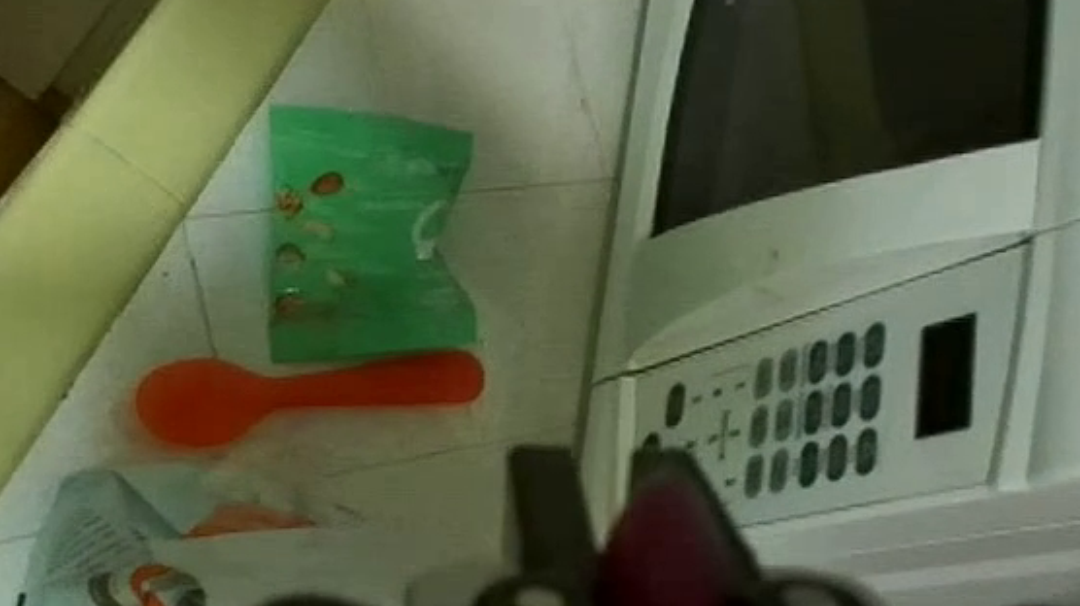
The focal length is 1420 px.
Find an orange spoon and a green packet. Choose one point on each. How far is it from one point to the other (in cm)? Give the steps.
Orange spoon: pixel (206, 397), depth ≈ 53.1 cm
Green packet: pixel (370, 168), depth ≈ 56.9 cm
Gap in the image plane ≈ 11.1 cm
Depth gap = 56.9 − 53.1 = 3.8 cm
Distance = √(gap in the image plane² + depth gap²) = √(11.1² + 3.8²) = 11.7 cm
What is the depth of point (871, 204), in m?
0.468
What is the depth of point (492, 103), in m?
0.632
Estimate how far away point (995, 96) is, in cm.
45.6
